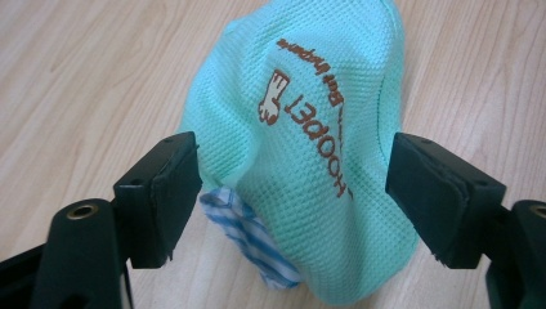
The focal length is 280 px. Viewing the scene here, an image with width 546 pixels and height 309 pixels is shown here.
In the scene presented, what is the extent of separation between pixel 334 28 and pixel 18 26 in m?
0.28

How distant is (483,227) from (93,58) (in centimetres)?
25.7

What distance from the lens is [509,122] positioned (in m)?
0.15

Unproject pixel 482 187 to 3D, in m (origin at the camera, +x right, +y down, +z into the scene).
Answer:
(0.051, 0.008, 0.067)

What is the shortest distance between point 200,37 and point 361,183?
152 mm

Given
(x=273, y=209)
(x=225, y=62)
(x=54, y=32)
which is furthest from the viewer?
(x=54, y=32)

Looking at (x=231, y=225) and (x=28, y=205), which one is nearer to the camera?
(x=231, y=225)

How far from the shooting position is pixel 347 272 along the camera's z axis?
0.11m

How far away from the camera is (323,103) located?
0.350ft

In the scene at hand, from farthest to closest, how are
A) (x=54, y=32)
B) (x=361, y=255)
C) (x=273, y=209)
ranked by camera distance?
(x=54, y=32) → (x=361, y=255) → (x=273, y=209)

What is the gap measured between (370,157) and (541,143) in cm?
8.8

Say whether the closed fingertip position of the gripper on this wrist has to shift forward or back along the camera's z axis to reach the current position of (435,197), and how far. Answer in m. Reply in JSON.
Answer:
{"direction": "back", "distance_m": 0.033}

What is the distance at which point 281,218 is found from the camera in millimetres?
98

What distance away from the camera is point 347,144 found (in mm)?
137

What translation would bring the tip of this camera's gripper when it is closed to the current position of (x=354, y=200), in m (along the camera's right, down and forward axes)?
(0.029, 0.020, 0.021)

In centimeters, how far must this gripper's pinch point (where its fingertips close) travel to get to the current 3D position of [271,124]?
1.8

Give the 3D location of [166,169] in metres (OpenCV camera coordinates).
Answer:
(-0.030, 0.004, 0.079)

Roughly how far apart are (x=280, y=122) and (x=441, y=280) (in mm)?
107

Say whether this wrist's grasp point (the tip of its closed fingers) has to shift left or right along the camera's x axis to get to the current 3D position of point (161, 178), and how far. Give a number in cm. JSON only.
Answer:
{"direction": "left", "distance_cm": 3.9}

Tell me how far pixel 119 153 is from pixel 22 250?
83 mm

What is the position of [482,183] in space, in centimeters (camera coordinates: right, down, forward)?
(5.2, 0.7, 6.9)

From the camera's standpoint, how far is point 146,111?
7.49 inches

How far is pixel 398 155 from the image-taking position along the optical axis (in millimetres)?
97

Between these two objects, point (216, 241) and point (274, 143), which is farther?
point (216, 241)

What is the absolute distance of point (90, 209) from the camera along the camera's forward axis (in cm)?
7.0

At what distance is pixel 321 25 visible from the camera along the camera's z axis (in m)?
0.13

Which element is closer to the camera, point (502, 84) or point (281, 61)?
point (281, 61)
